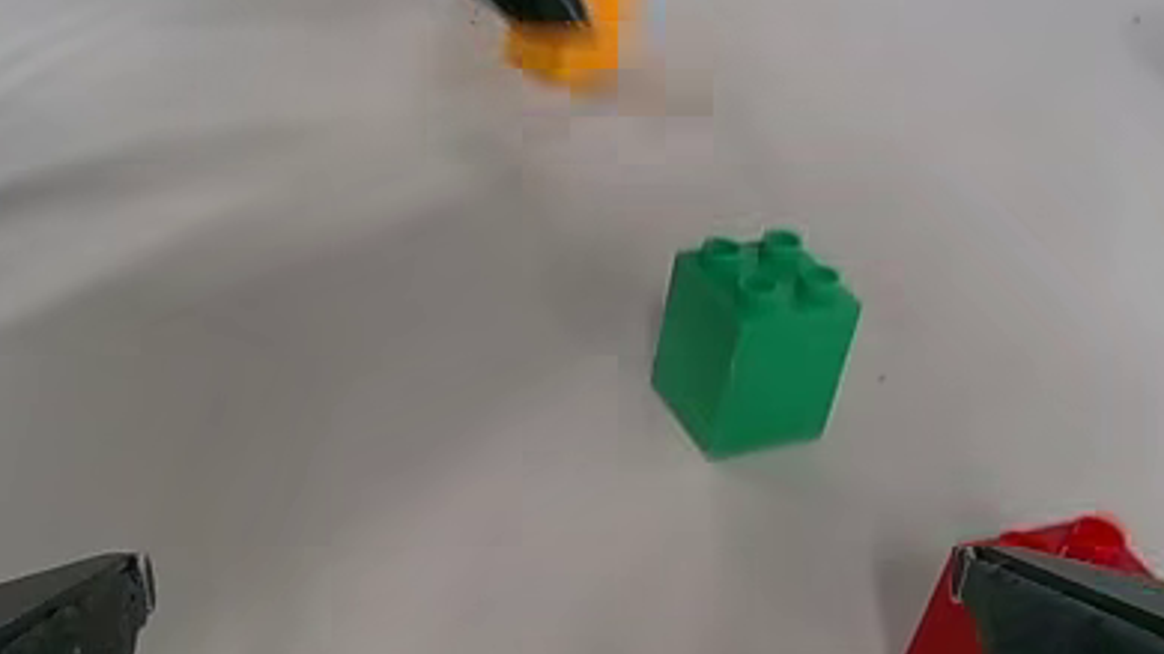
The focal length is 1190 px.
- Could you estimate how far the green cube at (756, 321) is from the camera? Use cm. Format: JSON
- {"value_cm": 25.0}
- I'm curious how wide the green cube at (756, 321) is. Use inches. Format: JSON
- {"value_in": 1.6}
